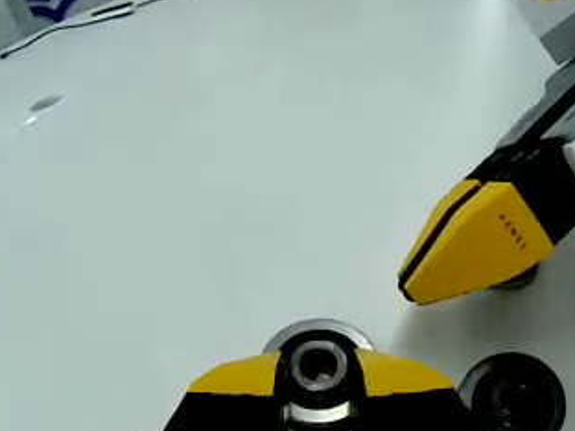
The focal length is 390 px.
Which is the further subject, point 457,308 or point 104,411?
point 457,308

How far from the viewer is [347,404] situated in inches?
4.72

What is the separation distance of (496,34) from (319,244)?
1.450 ft

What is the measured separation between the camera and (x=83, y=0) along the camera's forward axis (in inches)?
71.42

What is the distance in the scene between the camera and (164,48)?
46.6 cm

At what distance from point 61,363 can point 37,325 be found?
30mm

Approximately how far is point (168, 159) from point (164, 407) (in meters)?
0.17

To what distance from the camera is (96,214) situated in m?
0.23

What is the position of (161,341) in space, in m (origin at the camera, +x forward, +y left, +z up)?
(0.159, 0.055, -0.056)

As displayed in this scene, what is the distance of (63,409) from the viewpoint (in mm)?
133

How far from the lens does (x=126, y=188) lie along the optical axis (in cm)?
24.4

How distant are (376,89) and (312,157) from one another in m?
0.12

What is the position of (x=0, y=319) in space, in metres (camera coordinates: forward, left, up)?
(0.167, 0.157, -0.061)

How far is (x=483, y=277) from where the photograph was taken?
0.11 metres

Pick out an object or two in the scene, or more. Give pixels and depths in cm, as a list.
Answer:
- metal wheel (319,372): 13.4 cm

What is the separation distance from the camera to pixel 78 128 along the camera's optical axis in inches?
12.59

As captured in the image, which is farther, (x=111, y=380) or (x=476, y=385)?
(x=111, y=380)

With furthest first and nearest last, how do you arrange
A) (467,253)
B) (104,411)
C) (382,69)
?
(382,69) > (104,411) > (467,253)
